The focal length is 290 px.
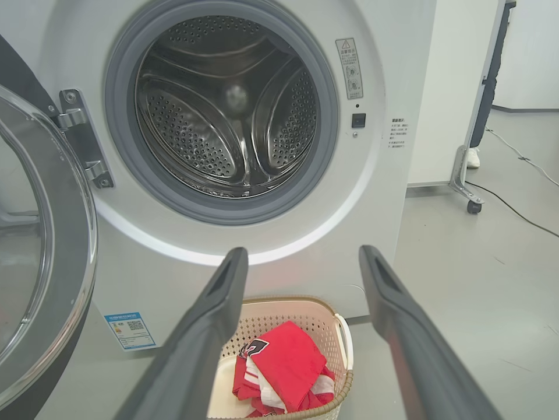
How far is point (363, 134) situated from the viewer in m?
0.453

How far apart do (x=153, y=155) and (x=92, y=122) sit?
8.7 cm

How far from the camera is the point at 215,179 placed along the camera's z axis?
0.502 meters

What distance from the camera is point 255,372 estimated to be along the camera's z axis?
45.3cm

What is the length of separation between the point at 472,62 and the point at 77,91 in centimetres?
121.4

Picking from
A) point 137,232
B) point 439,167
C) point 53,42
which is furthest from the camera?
point 439,167

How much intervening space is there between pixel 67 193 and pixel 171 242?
220mm

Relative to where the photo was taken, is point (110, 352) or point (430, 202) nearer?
point (110, 352)

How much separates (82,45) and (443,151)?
1211 mm

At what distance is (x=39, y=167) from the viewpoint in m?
0.282

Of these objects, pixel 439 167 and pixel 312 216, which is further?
pixel 439 167

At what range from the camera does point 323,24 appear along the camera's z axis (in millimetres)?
379

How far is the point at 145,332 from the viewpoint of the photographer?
0.565m

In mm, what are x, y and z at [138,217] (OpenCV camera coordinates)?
(-231, 13, 481)

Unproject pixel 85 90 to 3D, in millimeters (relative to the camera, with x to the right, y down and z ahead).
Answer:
(-253, -156, 388)

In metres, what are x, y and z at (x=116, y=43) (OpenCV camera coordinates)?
(-0.208, -0.213, 0.379)

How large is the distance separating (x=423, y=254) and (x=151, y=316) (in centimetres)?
88.5

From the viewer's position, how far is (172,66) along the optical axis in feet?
1.400

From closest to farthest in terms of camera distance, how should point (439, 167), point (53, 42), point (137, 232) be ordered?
point (53, 42) < point (137, 232) < point (439, 167)

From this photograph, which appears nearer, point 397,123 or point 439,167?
point 397,123

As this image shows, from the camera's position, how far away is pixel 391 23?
1.217 ft

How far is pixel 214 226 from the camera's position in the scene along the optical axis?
0.512 m

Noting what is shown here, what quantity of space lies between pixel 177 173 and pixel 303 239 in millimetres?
244
